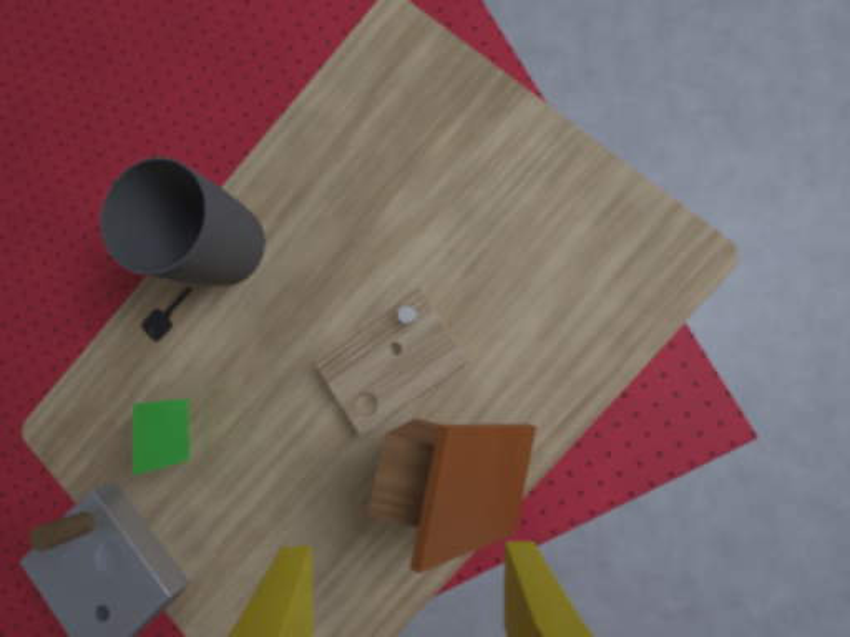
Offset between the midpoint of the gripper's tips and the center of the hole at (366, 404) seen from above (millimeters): 93
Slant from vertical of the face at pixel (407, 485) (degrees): 90
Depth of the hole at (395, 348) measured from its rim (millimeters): 7
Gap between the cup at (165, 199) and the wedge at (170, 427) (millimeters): 90
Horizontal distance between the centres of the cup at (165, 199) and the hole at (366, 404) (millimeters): 179
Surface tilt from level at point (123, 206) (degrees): 89
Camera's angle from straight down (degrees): 12
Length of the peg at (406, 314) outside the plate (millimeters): 9
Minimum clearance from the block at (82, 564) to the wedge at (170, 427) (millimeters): 49
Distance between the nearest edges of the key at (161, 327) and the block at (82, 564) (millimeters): 120
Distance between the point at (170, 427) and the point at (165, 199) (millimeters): 175
